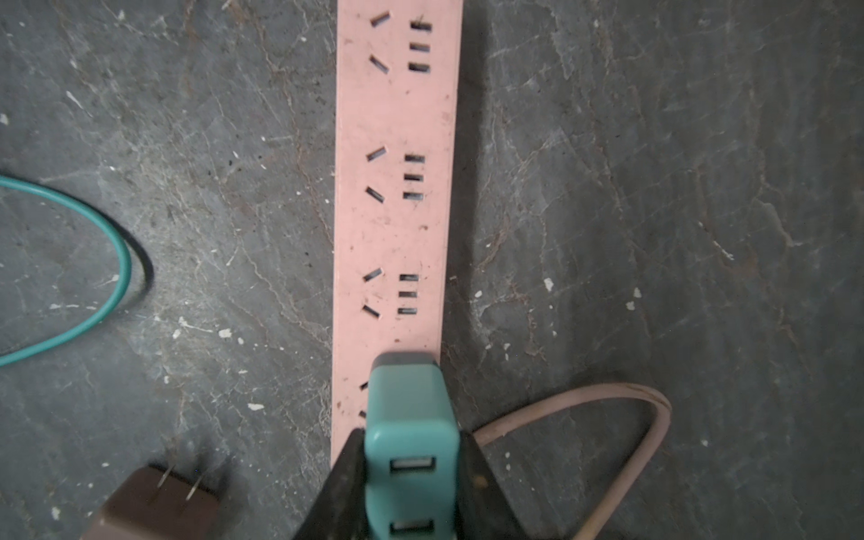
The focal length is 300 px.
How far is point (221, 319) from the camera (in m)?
0.137
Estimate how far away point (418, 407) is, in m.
0.081
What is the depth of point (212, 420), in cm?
14.3
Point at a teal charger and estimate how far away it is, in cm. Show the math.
Pixel: (412, 430)
Edges: (364, 446), (459, 446)
Size in pixels = 459 - 364 = 95 px
Physical size ≈ 2.3 cm
Distance from the camera = focal length × physical size / size in pixels = 300 × 2.3 / 95 = 7.3 cm
